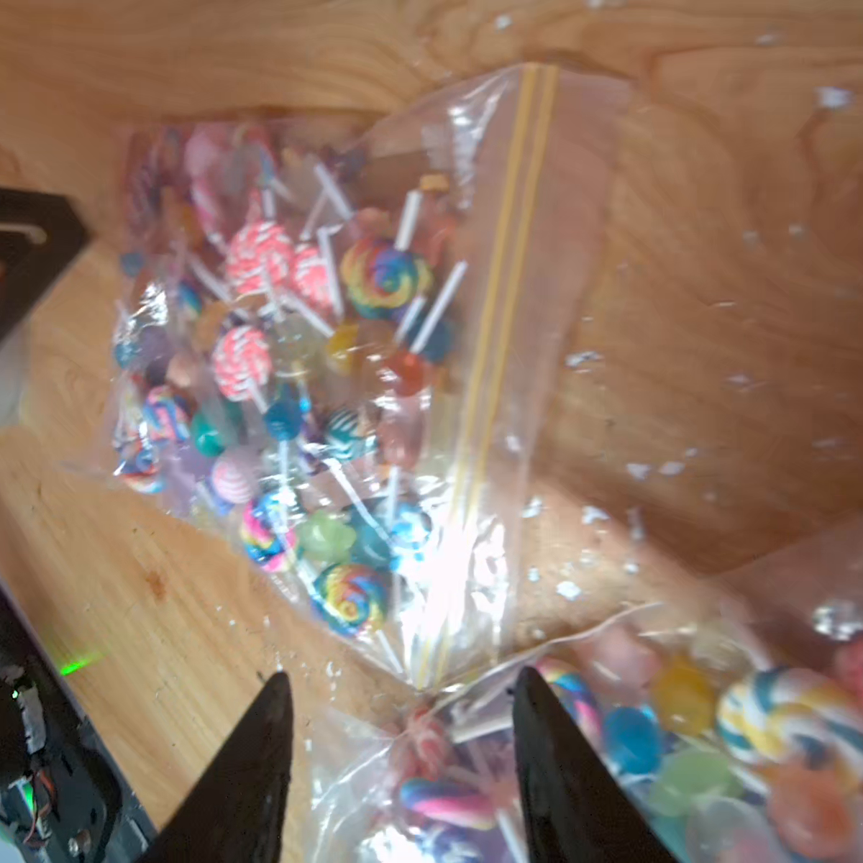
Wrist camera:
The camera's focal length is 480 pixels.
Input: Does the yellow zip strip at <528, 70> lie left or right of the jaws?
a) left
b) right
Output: b)
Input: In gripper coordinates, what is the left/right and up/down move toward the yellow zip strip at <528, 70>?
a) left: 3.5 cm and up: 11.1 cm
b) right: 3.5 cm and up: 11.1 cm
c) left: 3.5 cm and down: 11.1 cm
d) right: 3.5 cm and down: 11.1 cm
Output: b)
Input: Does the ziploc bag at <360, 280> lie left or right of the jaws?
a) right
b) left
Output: b)
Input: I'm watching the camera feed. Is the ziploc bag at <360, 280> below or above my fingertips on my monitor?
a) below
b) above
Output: b)
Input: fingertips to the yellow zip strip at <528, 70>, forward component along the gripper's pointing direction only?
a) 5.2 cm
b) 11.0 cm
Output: b)
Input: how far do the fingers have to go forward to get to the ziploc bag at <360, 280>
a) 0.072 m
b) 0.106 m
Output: b)
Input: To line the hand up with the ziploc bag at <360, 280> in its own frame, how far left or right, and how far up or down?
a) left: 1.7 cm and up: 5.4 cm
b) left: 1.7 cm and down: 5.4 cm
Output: a)
